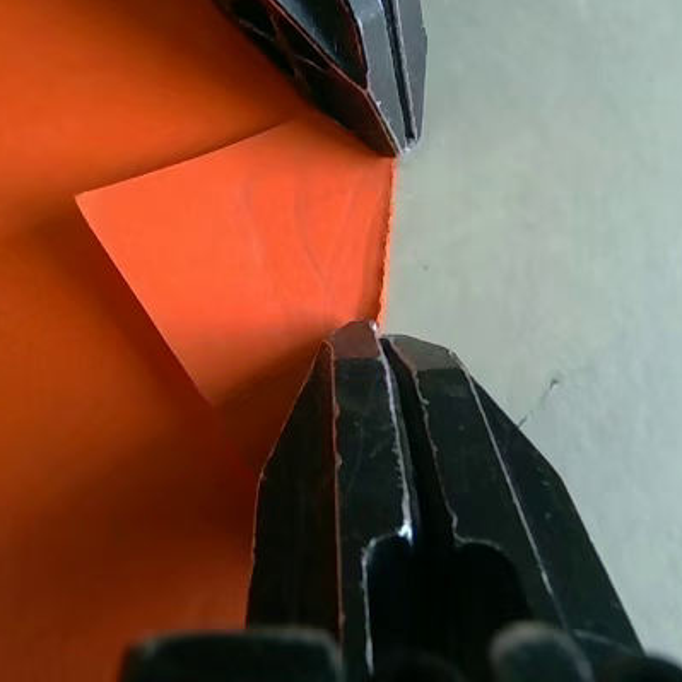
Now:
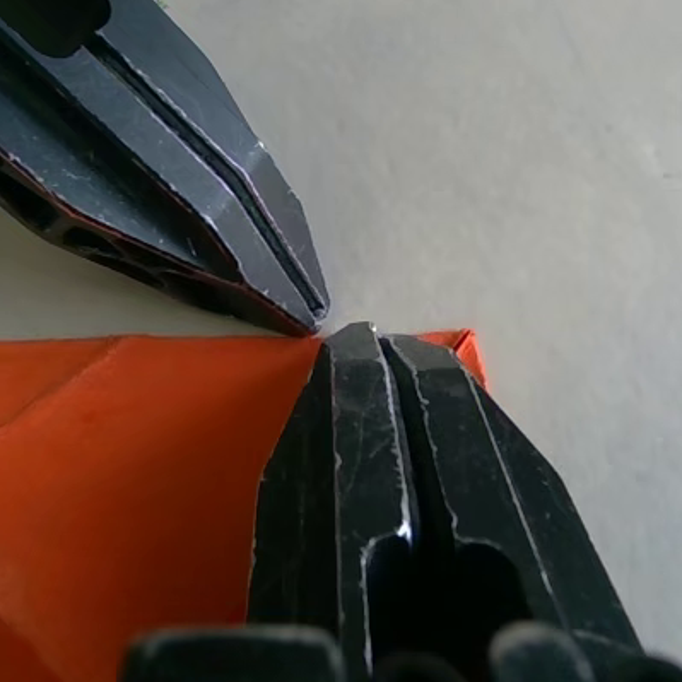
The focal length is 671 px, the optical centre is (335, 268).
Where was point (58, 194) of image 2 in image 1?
moved
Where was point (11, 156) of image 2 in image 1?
moved
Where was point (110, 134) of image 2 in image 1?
moved
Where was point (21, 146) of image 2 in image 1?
moved
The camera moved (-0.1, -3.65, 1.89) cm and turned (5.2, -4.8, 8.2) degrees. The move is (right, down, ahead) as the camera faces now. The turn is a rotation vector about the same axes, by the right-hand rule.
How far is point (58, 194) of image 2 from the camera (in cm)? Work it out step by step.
In image 1: it moved, so can't triangulate
Estimated depth ≈ 8.5 cm
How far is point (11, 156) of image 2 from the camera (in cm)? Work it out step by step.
In image 1: it moved, so can't triangulate
Estimated depth ≈ 8.4 cm
